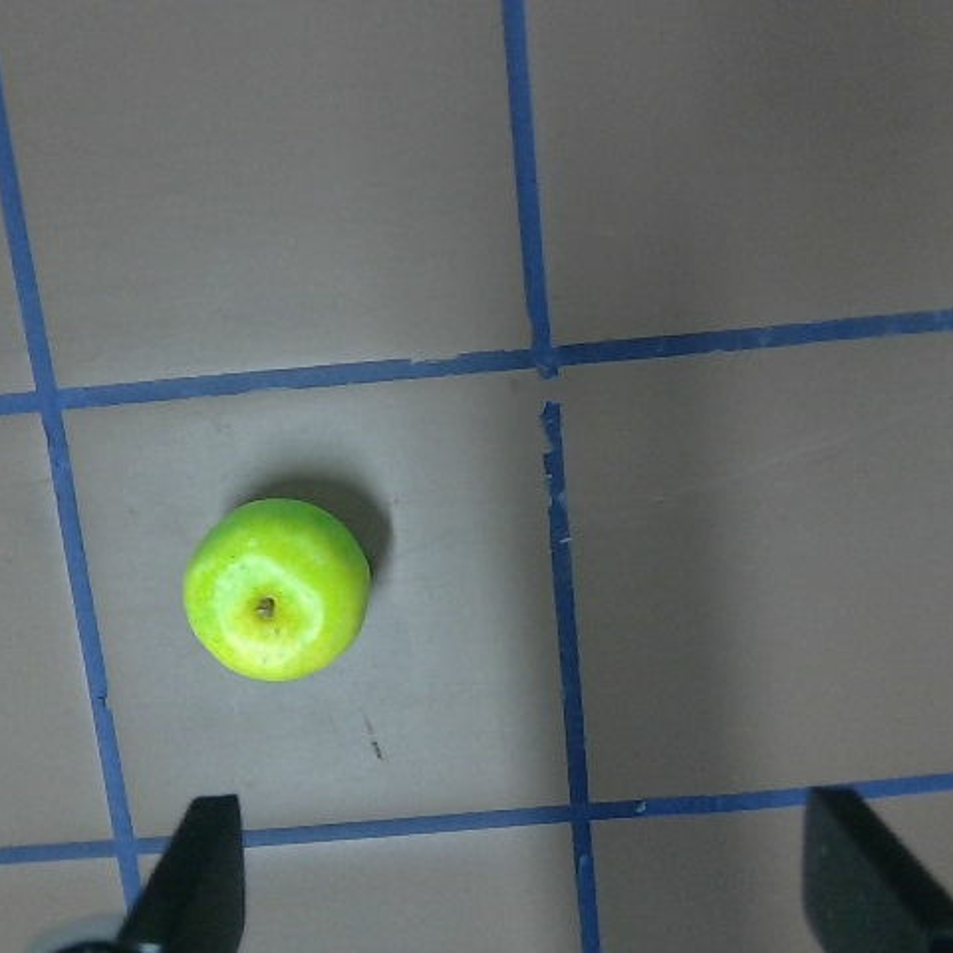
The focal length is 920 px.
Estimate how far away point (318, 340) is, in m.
0.437
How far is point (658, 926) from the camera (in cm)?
49.5
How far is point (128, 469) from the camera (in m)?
0.449
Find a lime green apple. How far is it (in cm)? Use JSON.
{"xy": [278, 574], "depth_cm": 39.3}
